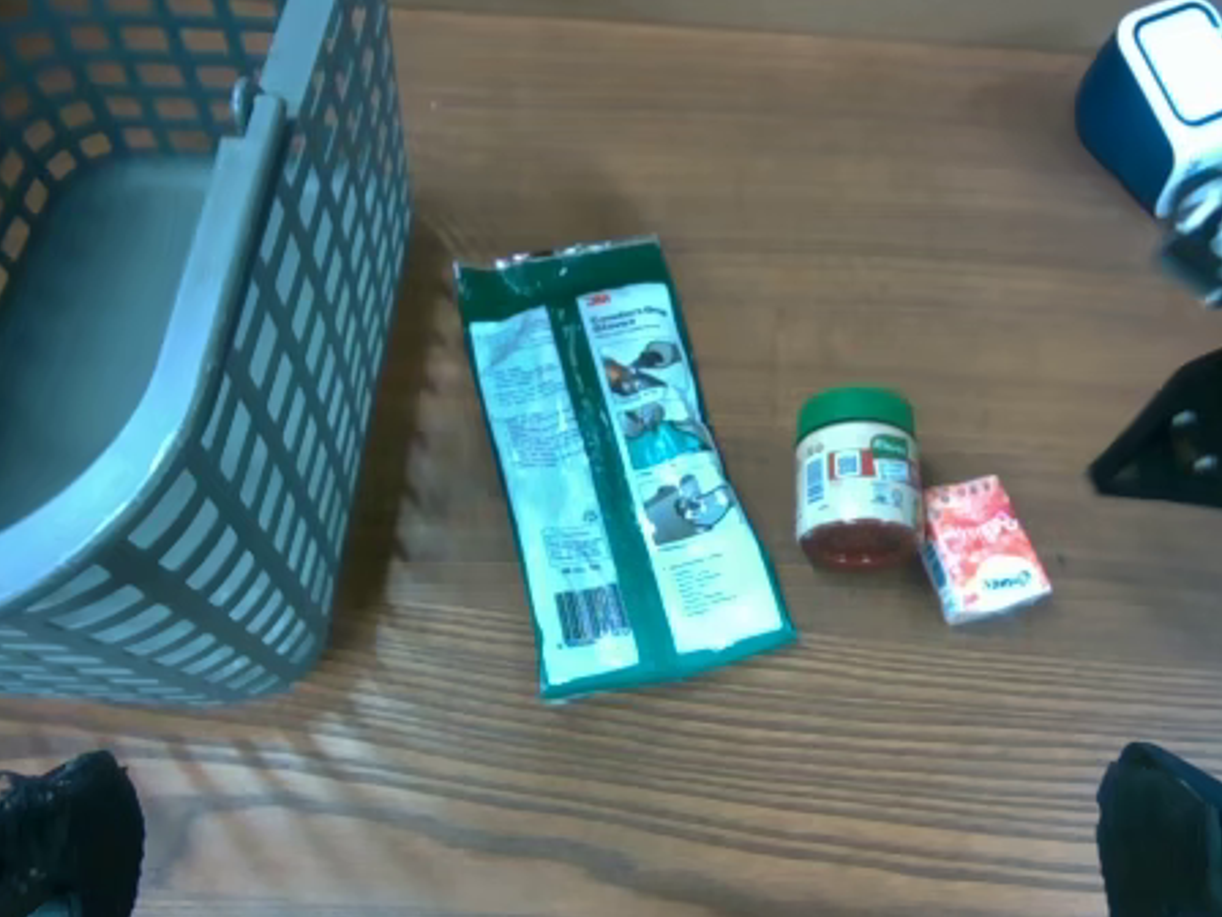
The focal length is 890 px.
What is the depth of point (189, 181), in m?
0.60
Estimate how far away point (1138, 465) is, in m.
0.40
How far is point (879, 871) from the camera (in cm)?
43.3
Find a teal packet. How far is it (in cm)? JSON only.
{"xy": [647, 569], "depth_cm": 48.3}
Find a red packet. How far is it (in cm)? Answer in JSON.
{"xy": [980, 558], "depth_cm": 47.8}
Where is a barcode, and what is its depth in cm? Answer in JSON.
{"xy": [593, 612], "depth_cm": 47.1}
